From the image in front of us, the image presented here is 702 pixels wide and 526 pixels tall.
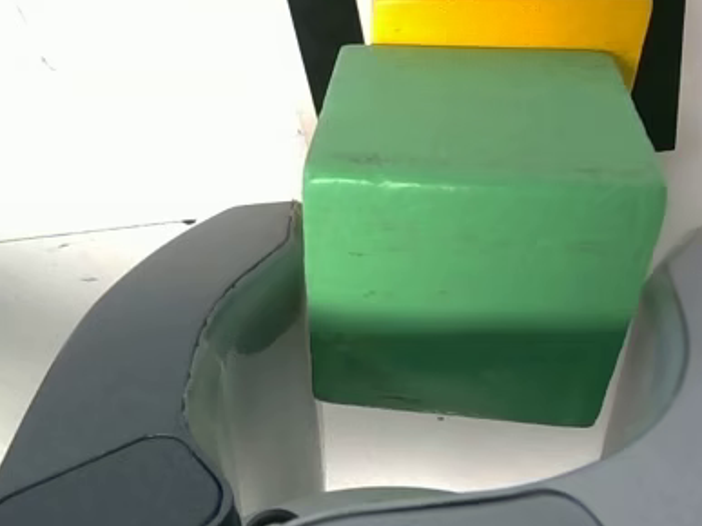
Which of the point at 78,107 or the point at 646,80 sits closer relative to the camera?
the point at 646,80

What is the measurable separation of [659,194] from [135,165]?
0.592ft

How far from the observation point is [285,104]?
208mm

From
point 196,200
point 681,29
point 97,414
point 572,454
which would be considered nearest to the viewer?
point 97,414

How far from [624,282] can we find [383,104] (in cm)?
3.8

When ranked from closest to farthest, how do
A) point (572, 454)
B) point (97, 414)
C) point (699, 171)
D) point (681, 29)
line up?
point (97, 414)
point (681, 29)
point (699, 171)
point (572, 454)

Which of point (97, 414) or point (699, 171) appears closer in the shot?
point (97, 414)

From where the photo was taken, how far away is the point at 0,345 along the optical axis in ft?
0.947

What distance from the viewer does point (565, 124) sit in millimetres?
90

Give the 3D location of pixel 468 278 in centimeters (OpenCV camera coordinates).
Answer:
(1.5, 0.2, 9.0)

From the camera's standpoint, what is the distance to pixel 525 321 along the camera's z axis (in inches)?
3.66

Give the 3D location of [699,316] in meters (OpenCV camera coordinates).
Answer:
(0.039, 0.006, 0.083)

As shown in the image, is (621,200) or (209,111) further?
(209,111)

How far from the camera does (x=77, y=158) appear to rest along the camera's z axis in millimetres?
227

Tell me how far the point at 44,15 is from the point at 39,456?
6.50 inches

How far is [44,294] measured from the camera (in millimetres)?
267

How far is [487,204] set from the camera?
0.275 ft

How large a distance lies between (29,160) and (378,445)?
0.176 m

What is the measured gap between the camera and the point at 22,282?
265mm

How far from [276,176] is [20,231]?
101 millimetres

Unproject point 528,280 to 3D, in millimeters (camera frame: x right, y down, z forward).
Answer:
(22, 2, 89)

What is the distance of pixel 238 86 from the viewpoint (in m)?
0.206
